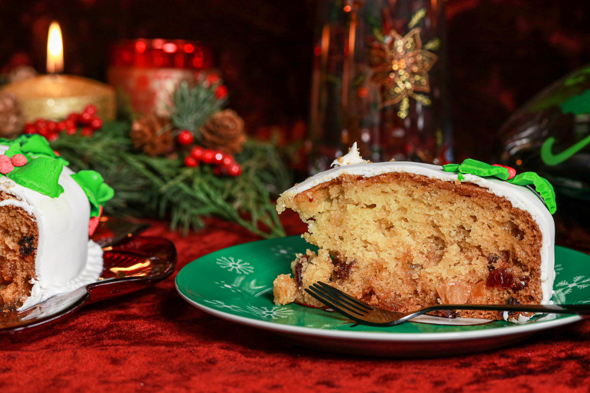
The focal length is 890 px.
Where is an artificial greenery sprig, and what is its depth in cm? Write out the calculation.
Pixel: (181, 181)
Endpoints: (52, 148), (274, 204)
Apparent size = √((274 - 52)² + (204 - 148)²) = 229 px
True size ≈ 13.8 cm
Depth = focal length × true size / apparent size = 890 × 13.8 / 229 = 53.6 cm
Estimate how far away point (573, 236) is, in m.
0.470
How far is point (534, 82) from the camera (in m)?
0.646
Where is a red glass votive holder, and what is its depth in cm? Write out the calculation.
Pixel: (155, 70)
Endpoints: (108, 82), (212, 56)
Apparent size = √((212 - 108)² + (82 - 56)²) = 107 px
True size ≈ 7.2 cm
Depth = focal length × true size / apparent size = 890 × 7.2 / 107 = 59.9 cm
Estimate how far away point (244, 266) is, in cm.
41.9
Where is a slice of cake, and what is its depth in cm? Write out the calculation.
Pixel: (422, 235)
Endpoints: (278, 210), (552, 240)
Apparent size = √((552 - 278)² + (240 - 210)²) = 276 px
True size ≈ 11.9 cm
Depth = focal length × true size / apparent size = 890 × 11.9 / 276 = 38.4 cm
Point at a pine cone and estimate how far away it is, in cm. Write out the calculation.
Pixel: (224, 132)
Endpoints: (200, 128), (245, 135)
Apparent size = √((245 - 200)² + (135 - 128)²) = 46 px
True size ≈ 2.7 cm
Depth = focal length × true size / apparent size = 890 × 2.7 / 46 = 52.2 cm
